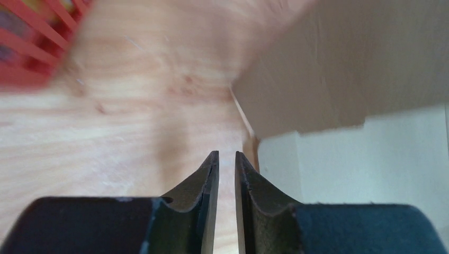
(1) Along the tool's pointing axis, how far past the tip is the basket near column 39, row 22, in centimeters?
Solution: 4.1cm.
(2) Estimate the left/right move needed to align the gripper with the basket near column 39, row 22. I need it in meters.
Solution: Left: 0.101m.
